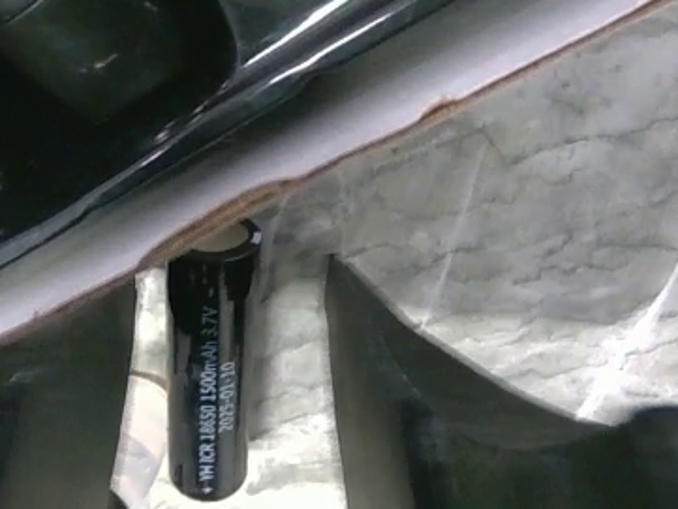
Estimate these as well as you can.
Tell me the distance from the camera to the surface at [534, 222].
Options: 7.5 cm | 14.3 cm | 3.9 cm | 2.1 cm
14.3 cm
I need to know which is nearer the camera, the surface at [331, 408] or the surface at [462, 414].
Options: the surface at [331, 408] | the surface at [462, 414]
the surface at [462, 414]
Which object lies further away from the lens, the surface at [423, 194] or the surface at [318, 89]?
Options: the surface at [318, 89] | the surface at [423, 194]
the surface at [423, 194]
